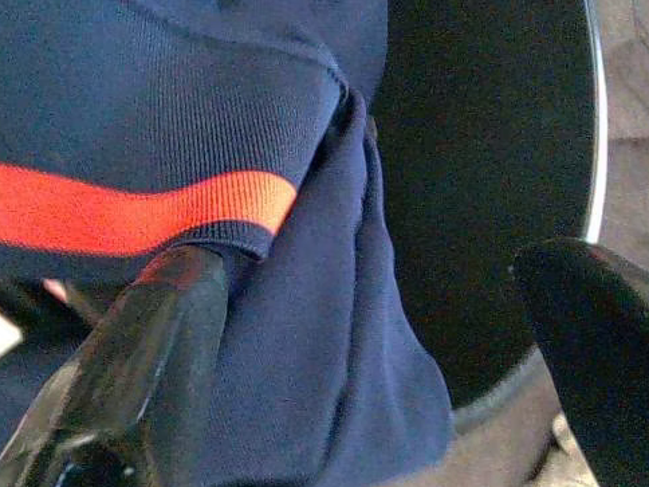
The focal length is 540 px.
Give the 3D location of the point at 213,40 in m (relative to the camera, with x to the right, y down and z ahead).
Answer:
(-0.025, -0.046, 0.118)

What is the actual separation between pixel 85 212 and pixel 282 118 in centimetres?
4.7

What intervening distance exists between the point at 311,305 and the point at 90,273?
0.051 metres

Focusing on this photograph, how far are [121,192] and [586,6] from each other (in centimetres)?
29.5

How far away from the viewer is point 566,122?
31.4cm

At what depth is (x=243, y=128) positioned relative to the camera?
116 millimetres

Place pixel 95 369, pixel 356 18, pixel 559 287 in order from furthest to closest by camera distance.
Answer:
pixel 356 18 > pixel 559 287 > pixel 95 369

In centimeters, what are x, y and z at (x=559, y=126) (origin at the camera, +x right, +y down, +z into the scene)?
(13.6, -6.8, 31.6)

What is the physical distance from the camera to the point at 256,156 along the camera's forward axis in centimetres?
11.5

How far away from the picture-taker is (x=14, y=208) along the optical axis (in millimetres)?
106

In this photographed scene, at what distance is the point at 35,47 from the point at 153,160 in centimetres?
3.1

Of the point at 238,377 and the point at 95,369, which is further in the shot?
the point at 238,377

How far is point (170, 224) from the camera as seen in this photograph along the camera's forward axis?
0.109 metres

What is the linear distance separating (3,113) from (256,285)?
2.54 inches

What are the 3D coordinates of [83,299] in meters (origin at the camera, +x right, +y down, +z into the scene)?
(-0.054, 0.013, 0.119)

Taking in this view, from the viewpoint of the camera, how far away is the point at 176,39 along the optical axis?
115mm

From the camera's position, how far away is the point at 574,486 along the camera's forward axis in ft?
2.344

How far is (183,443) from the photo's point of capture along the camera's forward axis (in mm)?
72

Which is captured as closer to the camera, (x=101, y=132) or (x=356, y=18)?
(x=101, y=132)

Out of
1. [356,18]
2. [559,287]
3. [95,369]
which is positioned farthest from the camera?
[356,18]

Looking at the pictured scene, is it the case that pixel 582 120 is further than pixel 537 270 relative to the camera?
Yes

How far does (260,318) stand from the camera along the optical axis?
0.126 m

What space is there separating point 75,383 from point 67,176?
0.061m
